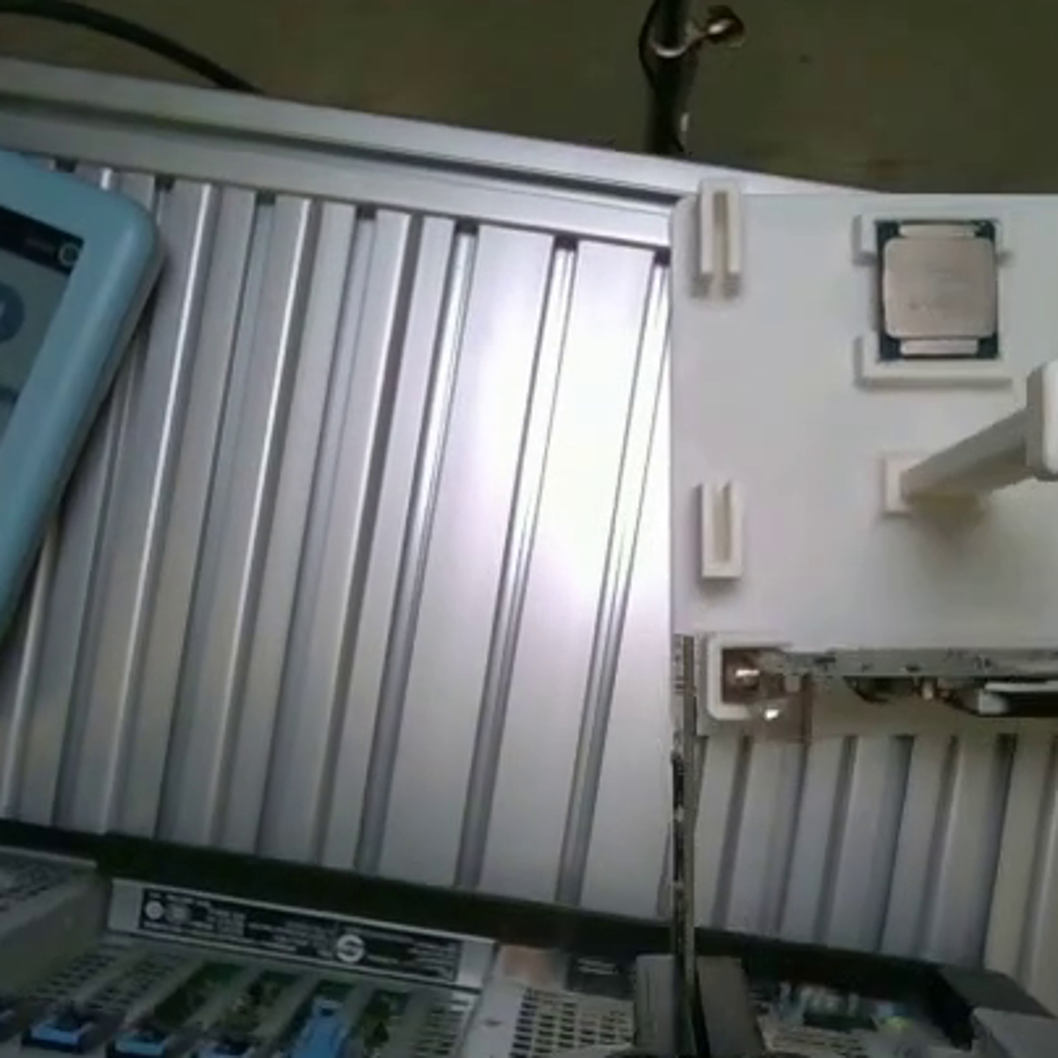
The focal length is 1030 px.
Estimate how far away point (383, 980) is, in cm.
37.2
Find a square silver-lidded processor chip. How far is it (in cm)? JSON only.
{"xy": [938, 265], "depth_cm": 38.2}
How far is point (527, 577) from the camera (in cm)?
40.0
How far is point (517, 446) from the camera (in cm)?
40.2
